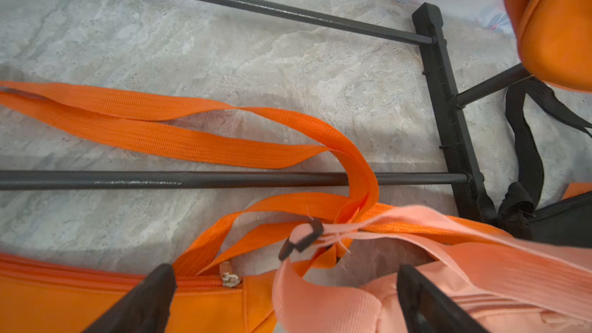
Along the tool axis, the orange strap located at <174, 141> sits beyond the tool tip by 4.7 in.
The arm's lateral step to align the jaws with the orange strap located at <174, 141> is 3.8 in left.
